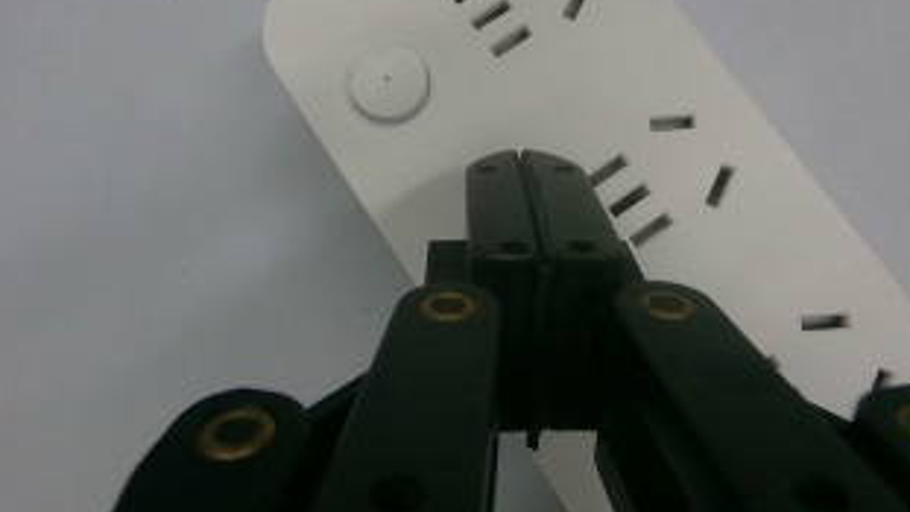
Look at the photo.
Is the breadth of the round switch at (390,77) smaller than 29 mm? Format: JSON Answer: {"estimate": true}
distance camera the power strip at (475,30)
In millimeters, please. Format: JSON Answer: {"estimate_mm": 117}
